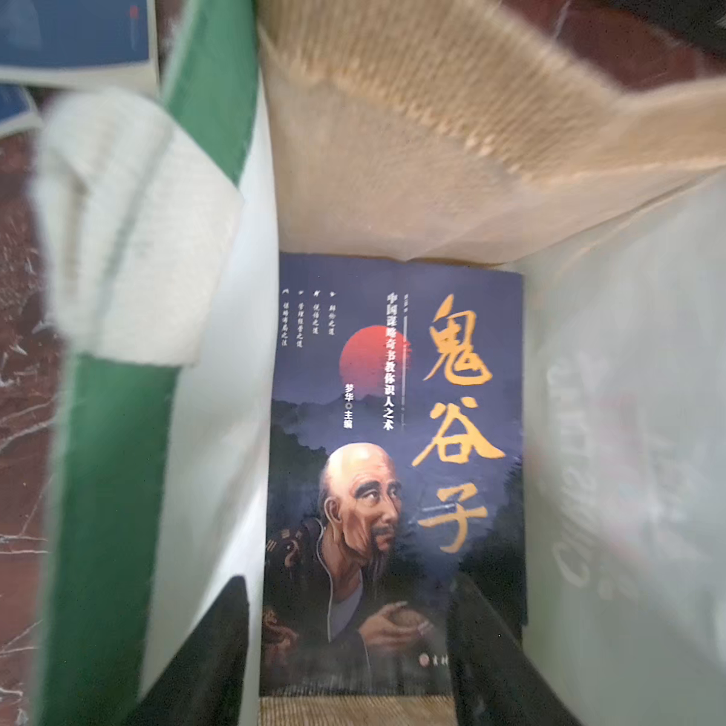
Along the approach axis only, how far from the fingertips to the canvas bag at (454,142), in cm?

5.4 centimetres in the pointing direction.

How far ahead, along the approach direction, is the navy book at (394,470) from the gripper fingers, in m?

Around 0.105 metres to go.

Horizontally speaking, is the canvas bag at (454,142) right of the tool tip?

Yes.

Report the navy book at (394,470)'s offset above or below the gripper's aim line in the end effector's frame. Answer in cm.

You'd move 5.7 centimetres down.

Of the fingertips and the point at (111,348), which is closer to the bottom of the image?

The fingertips are closer to the bottom edge than the point at (111,348).

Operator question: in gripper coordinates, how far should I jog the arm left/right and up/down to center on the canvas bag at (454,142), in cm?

Shift 2.7 centimetres right and 8.8 centimetres up.

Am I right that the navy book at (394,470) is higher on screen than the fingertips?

Yes.

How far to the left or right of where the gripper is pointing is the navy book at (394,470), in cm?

About 2.5 centimetres right, I think.

